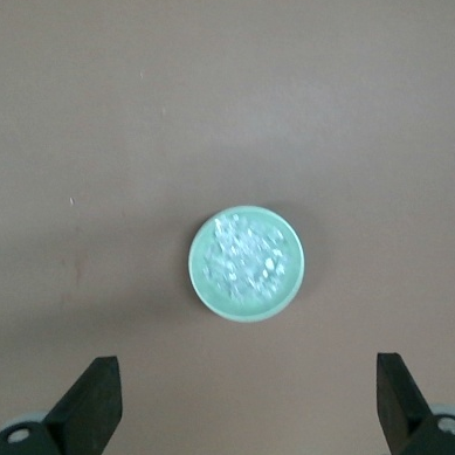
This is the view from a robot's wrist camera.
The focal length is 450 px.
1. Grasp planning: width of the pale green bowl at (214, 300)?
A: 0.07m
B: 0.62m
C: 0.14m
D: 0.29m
C
